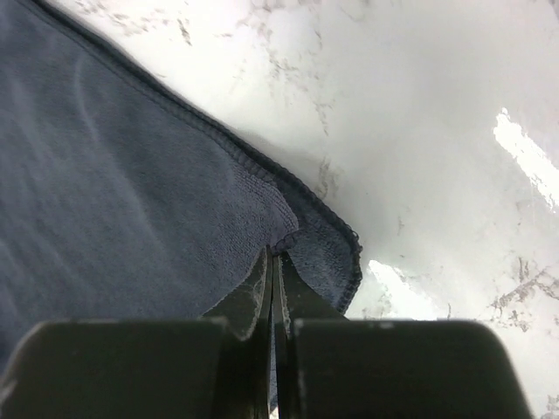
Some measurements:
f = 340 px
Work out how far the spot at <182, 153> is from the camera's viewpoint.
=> 18.6 centimetres
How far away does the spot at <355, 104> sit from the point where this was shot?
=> 14.6 centimetres
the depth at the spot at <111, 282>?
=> 23.7 centimetres
